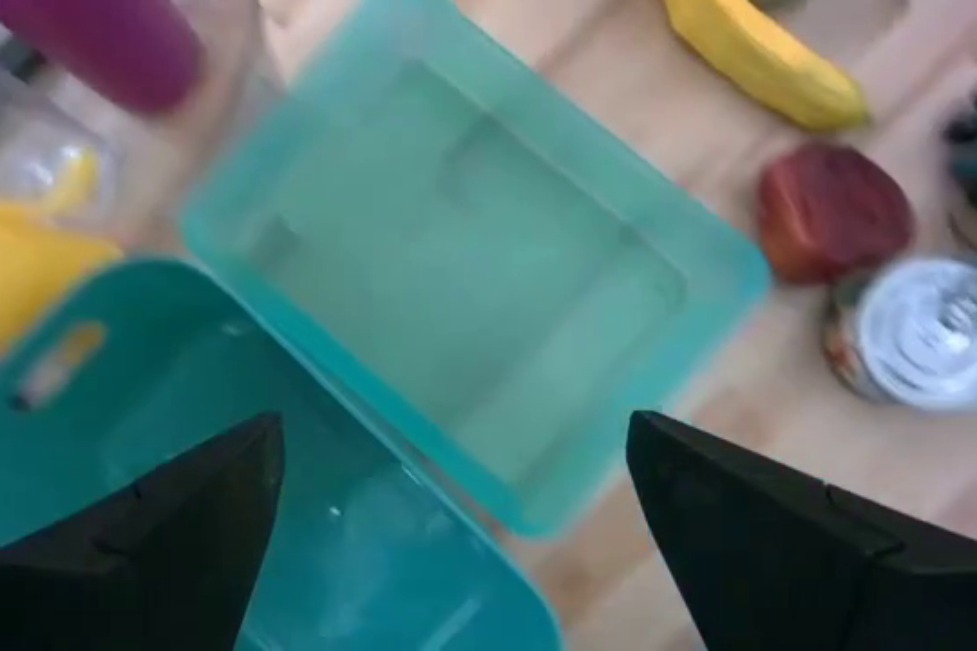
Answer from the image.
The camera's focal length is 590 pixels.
A vertical line starts at the photo's centre and slides sideways. To cross the pink bottle at column 122, row 42 before reaching a side edge, which way should it slide, right or left?
left
If the gripper moved sideways into the pink bottle at column 122, row 42, which side of the gripper, right or left, would trail behind the contact, as the camera sees it?
right
